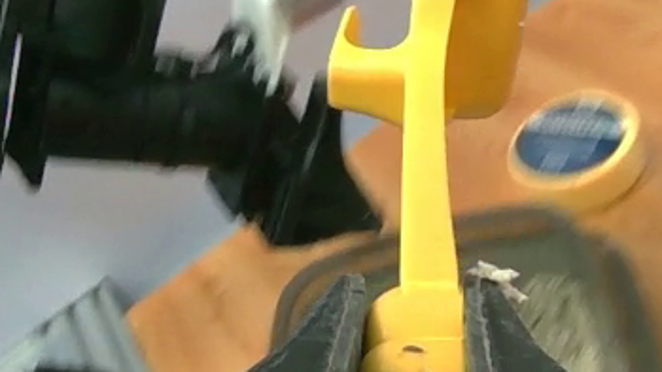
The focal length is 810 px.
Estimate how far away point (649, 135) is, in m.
0.697
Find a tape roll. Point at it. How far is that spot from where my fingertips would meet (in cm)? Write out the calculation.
Where the fingertips would meet: at (406, 300), depth ~ 14.9 cm
Tape roll: at (575, 161), depth ~ 64.8 cm
Ahead = object depth - fingertip depth = 64.8 - 14.9 = 49.9 cm
Right of the fingertips ~ 13.3 cm
Down from the fingertips ~ -5.2 cm
Total distance = sqrt(ahead**2 + right**2 + down**2) = sqrt(49.9**2 + 13.3**2 + (-5.2)**2) = 51.9 cm
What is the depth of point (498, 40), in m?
0.207
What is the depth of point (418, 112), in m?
0.170
